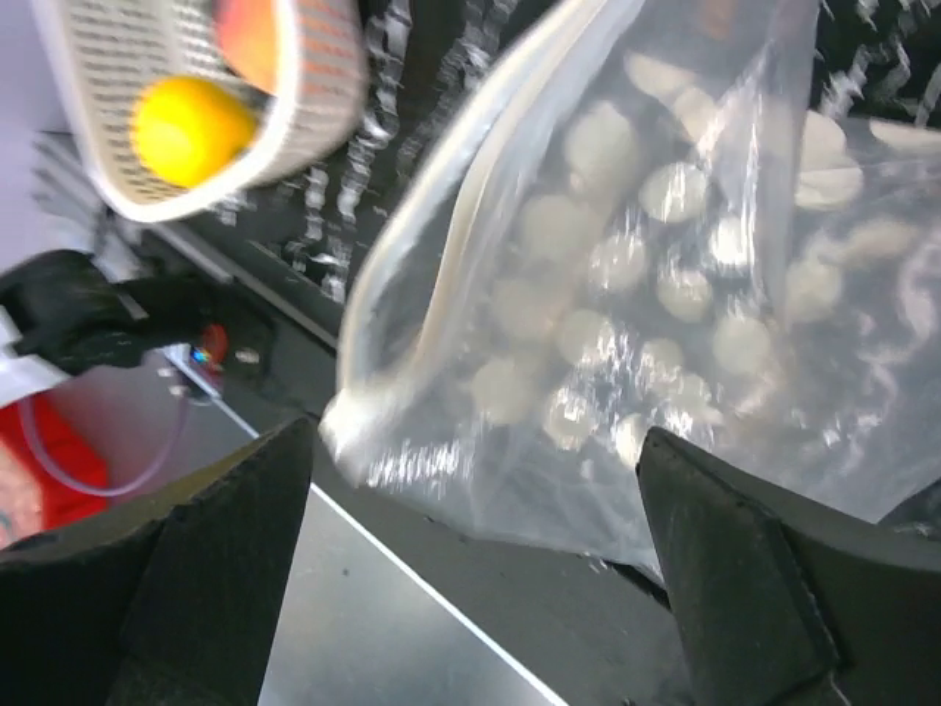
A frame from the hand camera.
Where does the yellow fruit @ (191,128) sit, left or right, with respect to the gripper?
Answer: Looks like left.
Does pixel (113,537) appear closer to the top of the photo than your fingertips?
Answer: No.
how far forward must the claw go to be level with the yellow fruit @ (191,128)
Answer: Roughly 29.1 cm.
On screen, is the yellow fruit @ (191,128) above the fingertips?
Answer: Yes.
